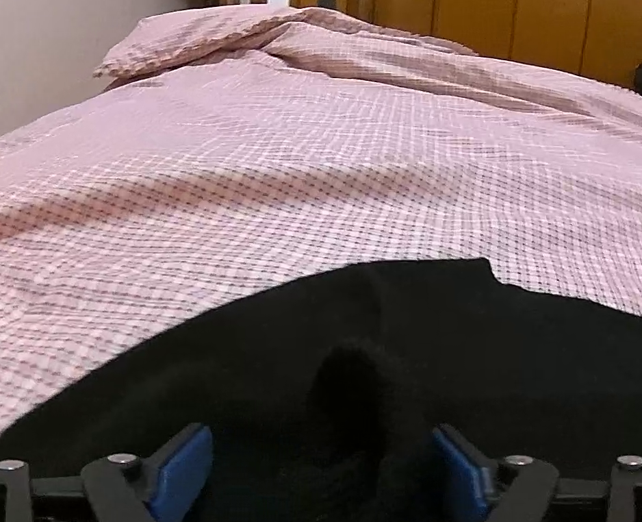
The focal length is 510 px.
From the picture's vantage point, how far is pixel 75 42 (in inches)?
74.32

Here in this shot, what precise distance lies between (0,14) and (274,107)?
1.541 meters

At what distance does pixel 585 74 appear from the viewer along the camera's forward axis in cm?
240.8

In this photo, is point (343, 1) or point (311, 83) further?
point (343, 1)

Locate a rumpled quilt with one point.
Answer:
[322,43]

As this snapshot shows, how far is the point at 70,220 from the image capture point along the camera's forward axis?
1.026 feet

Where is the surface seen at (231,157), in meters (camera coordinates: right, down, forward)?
(-0.068, -0.079, 0.385)

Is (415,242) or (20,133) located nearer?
(415,242)

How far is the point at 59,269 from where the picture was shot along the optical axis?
262mm

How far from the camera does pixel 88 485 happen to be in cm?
8.4

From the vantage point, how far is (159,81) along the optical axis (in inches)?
30.45

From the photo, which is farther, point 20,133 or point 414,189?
point 20,133

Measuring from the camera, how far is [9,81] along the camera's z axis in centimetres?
156.1

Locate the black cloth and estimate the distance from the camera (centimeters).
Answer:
[350,392], 15.9 centimeters

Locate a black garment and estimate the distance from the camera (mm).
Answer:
(596, 379), 199 mm

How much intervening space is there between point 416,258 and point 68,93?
2.102 meters

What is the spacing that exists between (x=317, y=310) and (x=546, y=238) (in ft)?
0.642

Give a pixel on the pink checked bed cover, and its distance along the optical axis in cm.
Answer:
[322, 159], 38.5 cm

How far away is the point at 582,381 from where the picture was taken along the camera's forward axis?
0.197 m

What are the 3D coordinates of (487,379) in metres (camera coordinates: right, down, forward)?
(0.067, 0.046, 0.195)

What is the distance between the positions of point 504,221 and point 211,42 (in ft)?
2.450
